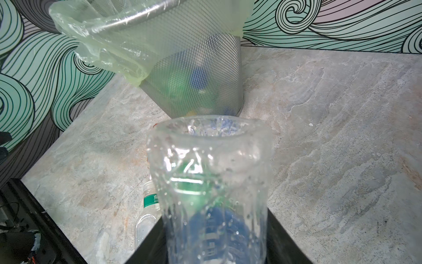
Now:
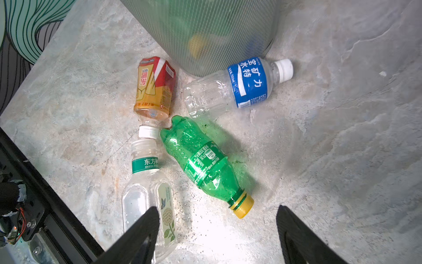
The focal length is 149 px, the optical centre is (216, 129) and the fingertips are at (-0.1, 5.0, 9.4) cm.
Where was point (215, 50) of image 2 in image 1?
[204, 116]
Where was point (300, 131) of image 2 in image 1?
[265, 165]
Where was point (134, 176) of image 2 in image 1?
[145, 209]
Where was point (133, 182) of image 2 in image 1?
[145, 213]
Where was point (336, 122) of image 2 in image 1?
[288, 157]
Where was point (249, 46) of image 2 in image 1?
[225, 112]
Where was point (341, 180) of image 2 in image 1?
[297, 198]
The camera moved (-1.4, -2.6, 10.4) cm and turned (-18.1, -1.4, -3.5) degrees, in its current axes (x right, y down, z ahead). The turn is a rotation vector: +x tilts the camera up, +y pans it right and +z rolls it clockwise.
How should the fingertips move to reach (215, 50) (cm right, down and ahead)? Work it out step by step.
Same point in image 1: (204, 116)
Lens distortion: small, but non-square pixels can throw off triangulation
Depth ≈ 20.2 cm
Right of the camera ≈ -0.2 cm
Down from the camera ≈ -10.1 cm
Offset = (right, down, depth) − fingertips = (-0.2, -10.1, 20.2) − (-0.1, 5.0, 9.4) = (-0.1, -15.1, 10.8) cm
Is that point where the fingertips would close? no
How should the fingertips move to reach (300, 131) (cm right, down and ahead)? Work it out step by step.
Same point in image 1: (265, 165)
Lens distortion: small
Corrected for the turn = (265, 165) rotated by (18.1, 1.4, 3.5) degrees = (267, 120)
Disparity in x = 267 − 300 = -33 px
Pixels from centre = 267 − 216 = 51 px
Depth = (focal length × move right − pixels from centre × move ahead) ÷ disparity = (149 × (-1.4) − 51 × 10.4) ÷ (-33) = (-208.6 − 530.4) ÷ (-33) = -739 ÷ (-33) = 22.4 cm
Right of the camera = (x − centre x) × depth ÷ focal length = (300 − 216) × 22.4 ÷ 149 = 12.6 cm
Down from the camera = (y − centre y) × depth ÷ focal length = (131 − 129) × 22.4 ÷ 149 = 0.3 cm
Offset = (right, down, depth) − fingertips = (12.6, 0.3, 22.4) − (-0.1, 5.0, 9.4) = (12.7, -4.7, 13.0) cm
Is that point where the fingertips would close? no
